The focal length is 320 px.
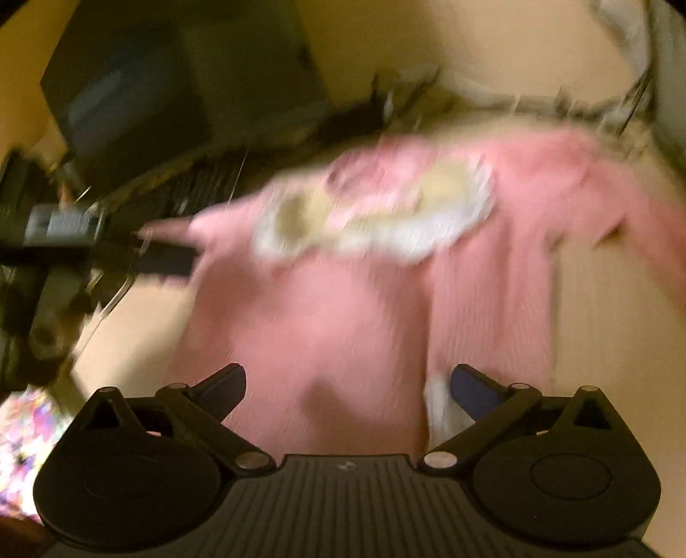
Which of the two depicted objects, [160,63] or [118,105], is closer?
[160,63]

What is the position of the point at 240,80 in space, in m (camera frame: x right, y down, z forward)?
(-0.118, -0.222, 0.276)

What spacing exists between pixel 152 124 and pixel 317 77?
27.6 cm

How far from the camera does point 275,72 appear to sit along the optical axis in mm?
259

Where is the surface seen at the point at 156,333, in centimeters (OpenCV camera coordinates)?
(-20.9, 5.0, 29.5)

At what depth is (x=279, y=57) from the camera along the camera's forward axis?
24.7cm

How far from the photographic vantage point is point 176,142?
366mm

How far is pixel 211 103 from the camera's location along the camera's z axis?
1.006 ft

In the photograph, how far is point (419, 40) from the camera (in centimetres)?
34.3

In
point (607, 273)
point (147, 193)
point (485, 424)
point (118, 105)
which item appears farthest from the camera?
point (147, 193)

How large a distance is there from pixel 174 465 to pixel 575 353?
0.190 meters

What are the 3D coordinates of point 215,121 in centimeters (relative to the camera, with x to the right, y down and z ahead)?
(-16.4, -20.1, 32.4)

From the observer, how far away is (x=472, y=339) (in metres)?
0.171

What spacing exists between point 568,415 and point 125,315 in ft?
1.513

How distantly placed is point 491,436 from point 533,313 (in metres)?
0.134

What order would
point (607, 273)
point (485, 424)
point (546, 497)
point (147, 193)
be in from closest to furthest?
point (546, 497), point (485, 424), point (607, 273), point (147, 193)

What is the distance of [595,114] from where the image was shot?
28.2 cm

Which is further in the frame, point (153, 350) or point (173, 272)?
point (153, 350)

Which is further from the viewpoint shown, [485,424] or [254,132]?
[254,132]

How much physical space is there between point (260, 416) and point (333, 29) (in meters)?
0.499

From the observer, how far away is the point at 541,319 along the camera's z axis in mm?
167

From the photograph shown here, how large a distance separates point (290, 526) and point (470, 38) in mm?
500

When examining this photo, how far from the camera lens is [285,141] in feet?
1.591
